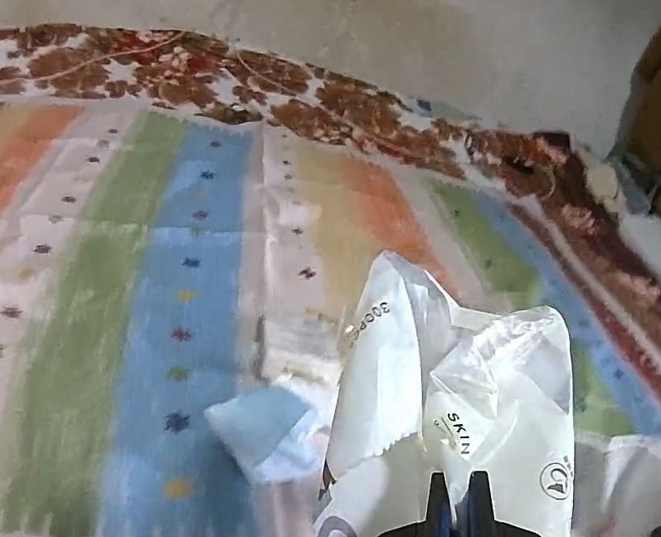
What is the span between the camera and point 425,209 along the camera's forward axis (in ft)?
3.056

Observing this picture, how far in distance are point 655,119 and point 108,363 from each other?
58.70 inches

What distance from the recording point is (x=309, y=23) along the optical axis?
1203 millimetres

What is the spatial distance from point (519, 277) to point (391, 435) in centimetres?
76.0

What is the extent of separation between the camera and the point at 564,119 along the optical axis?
1393 mm

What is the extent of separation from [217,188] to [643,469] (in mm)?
688

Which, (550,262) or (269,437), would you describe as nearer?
(269,437)

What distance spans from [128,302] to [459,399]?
452 millimetres

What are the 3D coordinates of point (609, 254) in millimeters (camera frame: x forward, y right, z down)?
(1091, 658, -54)

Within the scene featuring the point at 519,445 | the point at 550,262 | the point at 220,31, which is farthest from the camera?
the point at 220,31

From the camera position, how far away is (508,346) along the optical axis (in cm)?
13.6

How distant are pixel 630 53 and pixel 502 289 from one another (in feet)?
3.475

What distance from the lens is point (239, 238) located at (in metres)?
0.653

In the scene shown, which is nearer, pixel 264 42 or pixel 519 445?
pixel 519 445

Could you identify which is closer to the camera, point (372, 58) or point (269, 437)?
point (269, 437)

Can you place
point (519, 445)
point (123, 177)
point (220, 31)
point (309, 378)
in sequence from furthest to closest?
point (220, 31), point (123, 177), point (309, 378), point (519, 445)

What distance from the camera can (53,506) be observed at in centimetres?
30.0

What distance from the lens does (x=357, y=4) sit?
3.885ft

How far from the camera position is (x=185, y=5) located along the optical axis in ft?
3.725

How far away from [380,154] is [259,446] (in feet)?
2.748

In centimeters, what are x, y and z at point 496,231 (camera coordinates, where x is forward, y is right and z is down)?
(95.5, 31.7, -7.6)

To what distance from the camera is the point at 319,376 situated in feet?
1.482

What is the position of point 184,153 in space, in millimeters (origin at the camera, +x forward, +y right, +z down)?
(813, -247, -194)
